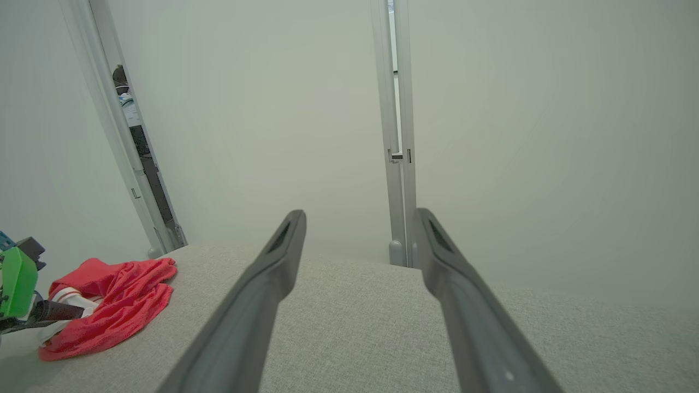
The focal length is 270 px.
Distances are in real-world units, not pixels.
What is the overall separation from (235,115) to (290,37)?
31.4 centimetres

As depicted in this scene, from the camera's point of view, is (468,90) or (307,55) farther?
(307,55)

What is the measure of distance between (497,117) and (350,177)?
0.388m

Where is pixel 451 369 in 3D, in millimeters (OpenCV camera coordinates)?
(97, 165, 253)

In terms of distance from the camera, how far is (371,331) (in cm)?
30.9

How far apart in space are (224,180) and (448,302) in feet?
3.417

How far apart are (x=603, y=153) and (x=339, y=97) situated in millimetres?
580

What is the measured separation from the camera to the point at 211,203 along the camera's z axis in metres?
1.064

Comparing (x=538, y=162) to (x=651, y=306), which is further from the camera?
(x=538, y=162)

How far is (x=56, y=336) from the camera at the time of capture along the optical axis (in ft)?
1.058

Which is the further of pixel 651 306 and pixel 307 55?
pixel 307 55

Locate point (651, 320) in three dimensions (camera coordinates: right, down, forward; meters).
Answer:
(0.330, 0.137, 0.277)

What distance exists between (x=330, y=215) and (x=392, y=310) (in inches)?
20.66

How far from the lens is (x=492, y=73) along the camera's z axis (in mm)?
544

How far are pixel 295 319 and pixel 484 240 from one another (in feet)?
1.694

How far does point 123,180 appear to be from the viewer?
0.858m

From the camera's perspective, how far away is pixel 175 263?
538 millimetres

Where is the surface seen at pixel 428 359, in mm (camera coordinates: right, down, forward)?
(79, 163, 265)

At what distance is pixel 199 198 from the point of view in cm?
108.7

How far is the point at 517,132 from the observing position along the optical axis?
558mm

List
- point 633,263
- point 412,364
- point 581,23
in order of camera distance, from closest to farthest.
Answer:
point 412,364
point 581,23
point 633,263

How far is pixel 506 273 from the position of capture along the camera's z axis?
2.183 ft

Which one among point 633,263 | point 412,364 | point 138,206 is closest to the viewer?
point 412,364
